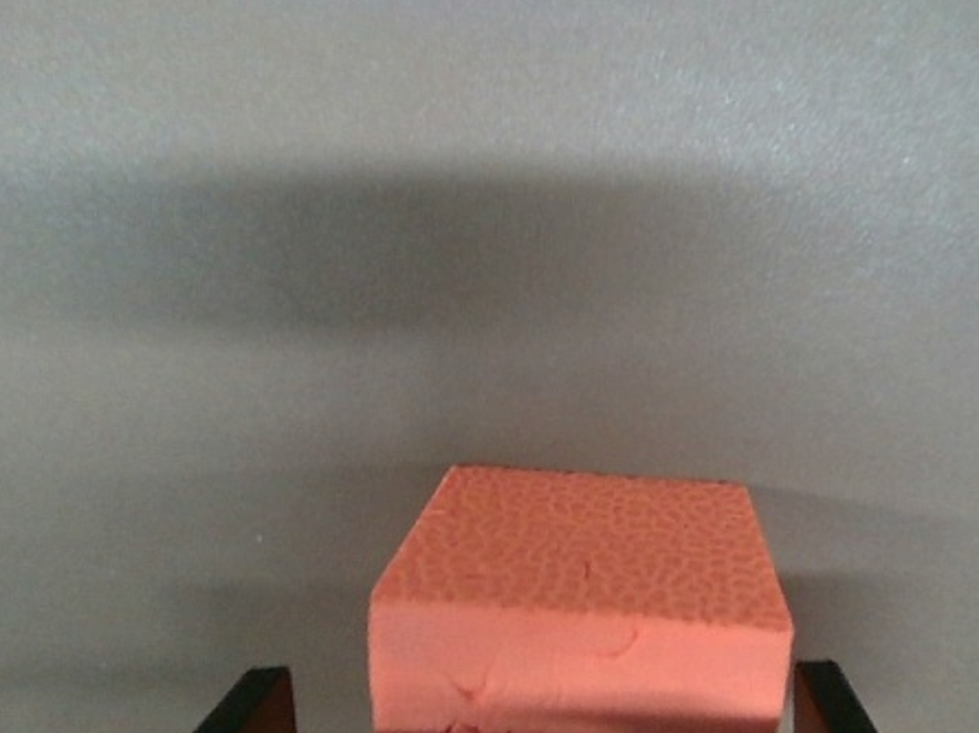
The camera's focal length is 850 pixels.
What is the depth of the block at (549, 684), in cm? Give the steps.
Physical size ≈ 5.9 cm
Opposite edges: (370, 684), (786, 684)
Apparent size = 786 - 370 = 416 px
Distance = focal length × physical size / apparent size = 850 × 5.9 / 416 = 12.1 cm
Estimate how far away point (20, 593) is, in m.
0.180
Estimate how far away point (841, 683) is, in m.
0.140
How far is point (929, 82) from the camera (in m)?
0.151
